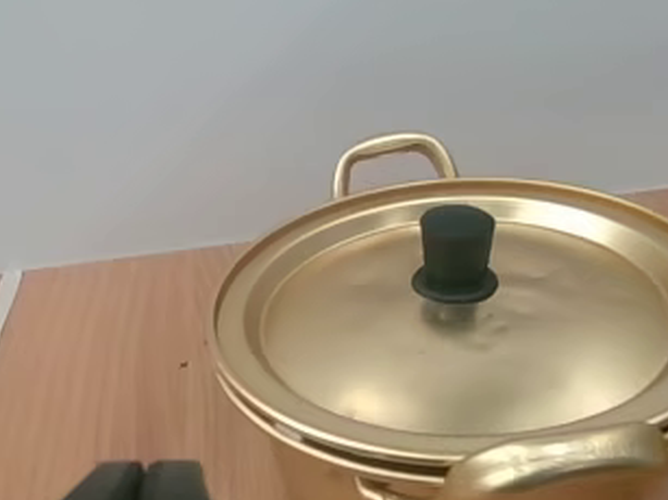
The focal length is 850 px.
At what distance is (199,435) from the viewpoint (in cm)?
34.7

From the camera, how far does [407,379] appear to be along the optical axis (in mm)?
254

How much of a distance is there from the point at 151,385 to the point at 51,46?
18.5cm

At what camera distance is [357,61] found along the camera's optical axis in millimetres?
455

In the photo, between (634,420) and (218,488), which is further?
(218,488)

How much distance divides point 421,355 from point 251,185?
0.236 m

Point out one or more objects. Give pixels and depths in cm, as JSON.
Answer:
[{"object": "black knob", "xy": [458, 257], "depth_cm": 27.4}]

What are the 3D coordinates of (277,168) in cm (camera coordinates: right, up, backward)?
(-3.2, 4.5, -47.5)

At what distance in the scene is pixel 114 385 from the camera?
383mm

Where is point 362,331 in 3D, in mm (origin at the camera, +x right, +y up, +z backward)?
(9, -27, -278)

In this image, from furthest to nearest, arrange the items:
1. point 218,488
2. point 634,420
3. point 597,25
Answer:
point 597,25 > point 218,488 > point 634,420

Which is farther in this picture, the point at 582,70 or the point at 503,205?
the point at 582,70

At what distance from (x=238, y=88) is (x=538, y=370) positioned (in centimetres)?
25.7

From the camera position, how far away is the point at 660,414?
0.233 metres

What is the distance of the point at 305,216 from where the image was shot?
343mm

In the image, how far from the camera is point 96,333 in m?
0.424

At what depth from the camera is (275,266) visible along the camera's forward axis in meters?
0.319

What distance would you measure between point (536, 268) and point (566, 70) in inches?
7.82
